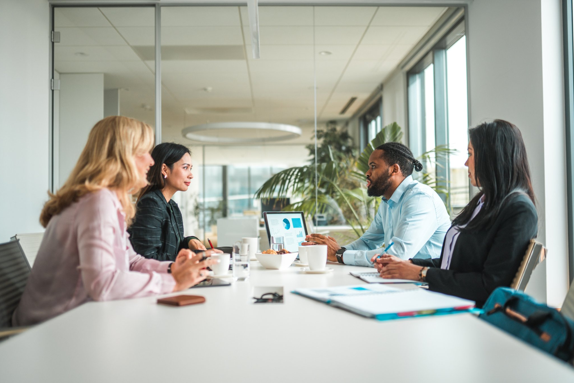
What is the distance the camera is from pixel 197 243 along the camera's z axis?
2414 mm

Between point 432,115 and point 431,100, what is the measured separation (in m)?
0.17

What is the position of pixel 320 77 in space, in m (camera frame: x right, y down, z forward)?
(0.36, -1.21, 4.57)

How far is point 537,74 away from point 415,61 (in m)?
2.10

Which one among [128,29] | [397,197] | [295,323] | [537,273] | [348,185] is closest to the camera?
[295,323]

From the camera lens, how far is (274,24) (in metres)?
4.12

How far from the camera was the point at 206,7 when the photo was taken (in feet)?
12.9

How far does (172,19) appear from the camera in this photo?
13.1ft

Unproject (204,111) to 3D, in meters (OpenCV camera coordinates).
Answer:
(-0.83, -0.81, 4.36)

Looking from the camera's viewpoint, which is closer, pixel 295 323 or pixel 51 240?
pixel 295 323

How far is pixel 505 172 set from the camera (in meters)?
1.64

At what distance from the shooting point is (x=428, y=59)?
15.6ft

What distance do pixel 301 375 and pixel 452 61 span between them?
4.38m

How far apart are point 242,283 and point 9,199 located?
2.61 meters

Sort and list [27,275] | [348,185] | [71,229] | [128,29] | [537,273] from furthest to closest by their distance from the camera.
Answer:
[348,185] > [128,29] > [537,273] > [27,275] > [71,229]

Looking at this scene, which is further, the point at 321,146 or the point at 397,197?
the point at 321,146

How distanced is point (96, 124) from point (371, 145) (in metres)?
3.26

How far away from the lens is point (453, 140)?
436 cm

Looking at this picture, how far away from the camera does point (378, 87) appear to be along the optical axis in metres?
5.23

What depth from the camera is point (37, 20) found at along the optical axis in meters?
3.70

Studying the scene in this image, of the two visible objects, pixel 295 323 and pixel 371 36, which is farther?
pixel 371 36

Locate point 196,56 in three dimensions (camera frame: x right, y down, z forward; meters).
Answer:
(-0.89, -1.32, 4.22)

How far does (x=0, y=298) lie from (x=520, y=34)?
345 cm
